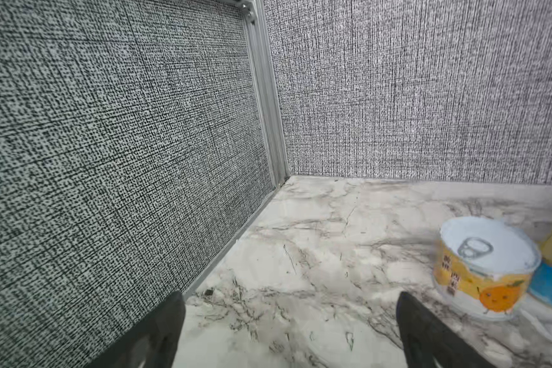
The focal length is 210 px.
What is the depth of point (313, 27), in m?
0.439
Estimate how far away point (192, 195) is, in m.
0.391
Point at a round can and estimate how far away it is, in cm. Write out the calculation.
Pixel: (486, 270)
Opposite edges: (463, 312), (500, 220)
Apparent size = √((500 − 463)² + (312 − 220)²) = 99 px
True size ≈ 9.5 cm
Distance from the camera = focal length × true size / apparent size = 210 × 9.5 / 99 = 20.2 cm
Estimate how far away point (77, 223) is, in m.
0.247
